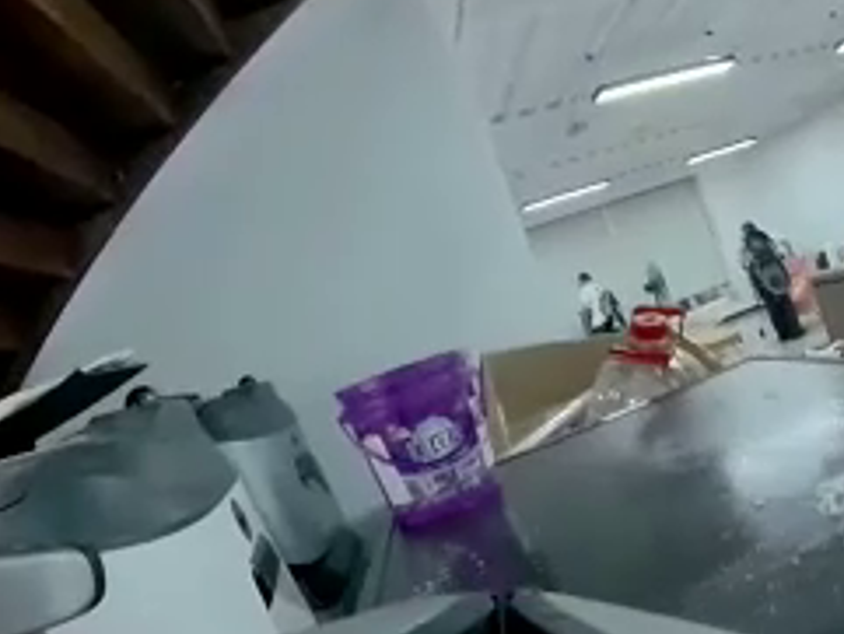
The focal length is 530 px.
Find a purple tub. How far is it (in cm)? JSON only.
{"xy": [418, 429], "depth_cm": 55.4}
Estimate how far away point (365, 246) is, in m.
1.59
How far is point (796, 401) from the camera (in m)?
0.52
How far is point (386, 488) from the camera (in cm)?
58.3
